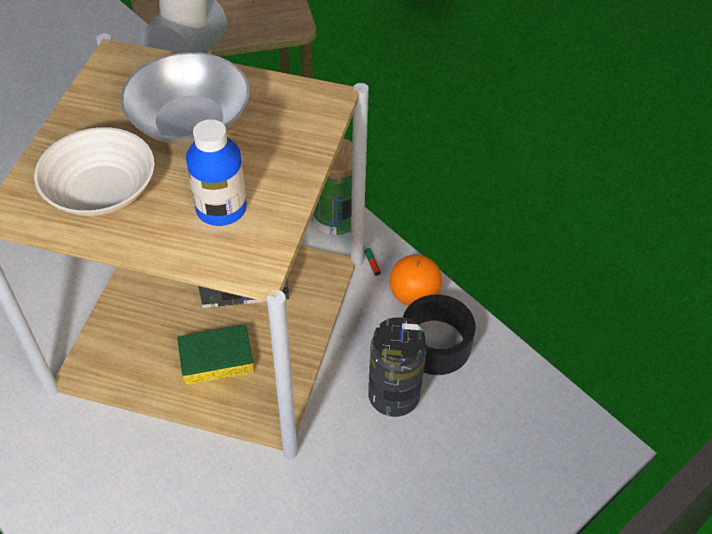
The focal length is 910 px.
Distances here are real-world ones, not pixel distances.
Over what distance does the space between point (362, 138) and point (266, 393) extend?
0.342m

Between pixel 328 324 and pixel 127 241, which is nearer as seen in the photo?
pixel 127 241

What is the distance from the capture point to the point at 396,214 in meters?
2.510

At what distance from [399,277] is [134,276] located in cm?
36.7

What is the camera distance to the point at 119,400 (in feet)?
3.766

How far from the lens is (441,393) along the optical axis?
1.172m

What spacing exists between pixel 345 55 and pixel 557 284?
1.062 metres

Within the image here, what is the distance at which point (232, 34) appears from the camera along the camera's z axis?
7.396 ft

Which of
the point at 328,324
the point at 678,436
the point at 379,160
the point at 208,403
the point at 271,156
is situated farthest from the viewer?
the point at 379,160

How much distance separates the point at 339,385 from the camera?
117.7 cm

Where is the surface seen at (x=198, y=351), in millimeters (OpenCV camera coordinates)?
(-200, 107, 1160)

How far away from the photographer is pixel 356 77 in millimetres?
2855

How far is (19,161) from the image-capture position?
96.7 centimetres

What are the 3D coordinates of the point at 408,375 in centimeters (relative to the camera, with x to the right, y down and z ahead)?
(6.2, 12.6, 106.9)

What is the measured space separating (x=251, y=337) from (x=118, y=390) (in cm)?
18.1

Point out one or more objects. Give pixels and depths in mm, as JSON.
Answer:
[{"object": "battery", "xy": [372, 262], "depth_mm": 1289}, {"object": "bowl", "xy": [94, 171], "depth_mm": 954}, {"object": "jar", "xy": [396, 366], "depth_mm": 1057}]

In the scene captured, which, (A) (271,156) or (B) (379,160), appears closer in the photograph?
(A) (271,156)

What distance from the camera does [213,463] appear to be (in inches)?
43.64
